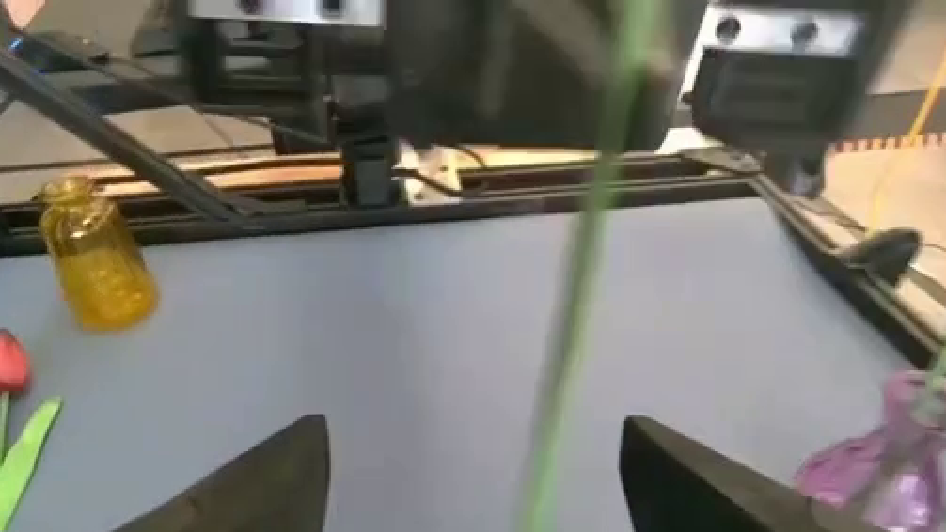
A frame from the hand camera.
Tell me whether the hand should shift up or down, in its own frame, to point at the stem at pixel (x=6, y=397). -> down
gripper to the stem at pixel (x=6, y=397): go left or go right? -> left
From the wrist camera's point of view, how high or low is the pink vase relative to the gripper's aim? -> 9 cm down
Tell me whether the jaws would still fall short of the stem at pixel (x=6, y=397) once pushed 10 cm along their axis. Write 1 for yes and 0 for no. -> 1
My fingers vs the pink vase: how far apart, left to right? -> 19 cm right
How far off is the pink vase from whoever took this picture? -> 27 cm
